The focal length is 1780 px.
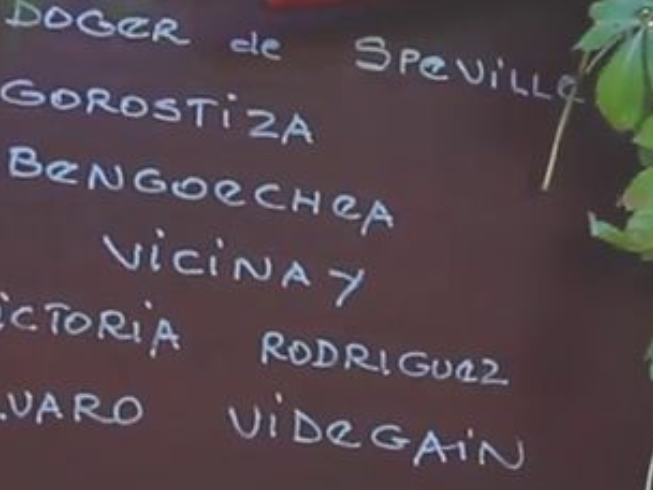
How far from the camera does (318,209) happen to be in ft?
1.40

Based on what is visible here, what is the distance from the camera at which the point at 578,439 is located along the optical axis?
44 centimetres

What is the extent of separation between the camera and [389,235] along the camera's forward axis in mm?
430

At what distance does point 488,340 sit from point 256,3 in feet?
0.32

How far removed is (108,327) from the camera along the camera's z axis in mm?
412

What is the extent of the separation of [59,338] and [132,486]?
0.04 m

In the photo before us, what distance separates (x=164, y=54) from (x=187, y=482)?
0.33 feet

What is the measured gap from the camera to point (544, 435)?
0.44 m

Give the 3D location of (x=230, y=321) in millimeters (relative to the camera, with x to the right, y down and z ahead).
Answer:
(-22, 18, 419)

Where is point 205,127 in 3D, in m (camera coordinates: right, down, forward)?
(-0.03, -0.03, 0.42)

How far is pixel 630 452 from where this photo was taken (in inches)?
17.3

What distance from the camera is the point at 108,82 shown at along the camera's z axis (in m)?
0.41

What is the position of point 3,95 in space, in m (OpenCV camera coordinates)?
(-0.07, -0.03, 0.41)

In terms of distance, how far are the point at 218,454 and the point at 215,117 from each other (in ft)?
0.26

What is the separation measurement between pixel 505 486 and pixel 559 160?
0.08 m

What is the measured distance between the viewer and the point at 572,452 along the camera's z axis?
1.44ft

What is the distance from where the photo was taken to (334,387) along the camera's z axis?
42cm

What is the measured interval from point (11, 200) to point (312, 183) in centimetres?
7
